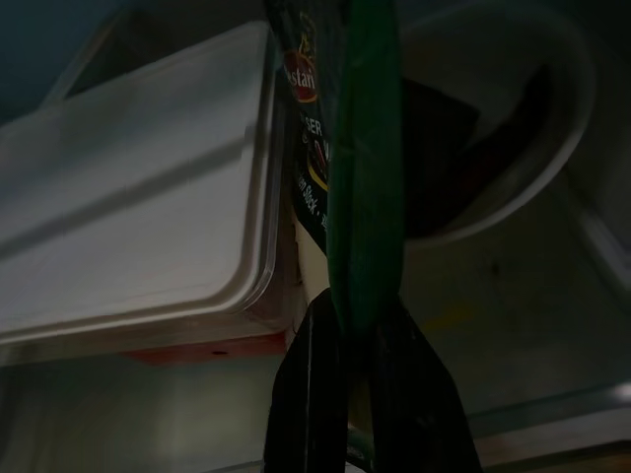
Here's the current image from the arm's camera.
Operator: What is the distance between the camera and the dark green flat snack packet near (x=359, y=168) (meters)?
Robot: 0.066 meters.
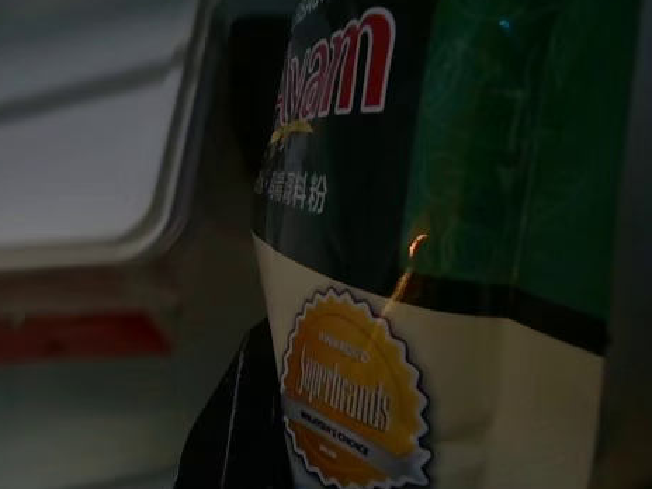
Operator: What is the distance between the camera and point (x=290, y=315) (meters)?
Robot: 0.070 meters.
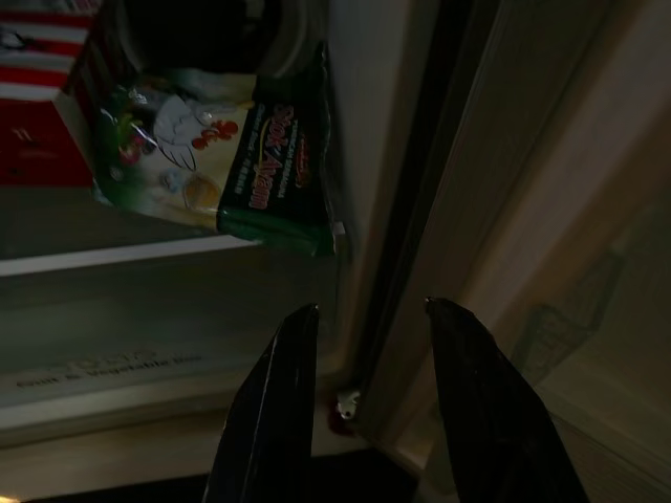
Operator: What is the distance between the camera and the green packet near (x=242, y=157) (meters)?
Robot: 0.321 meters.
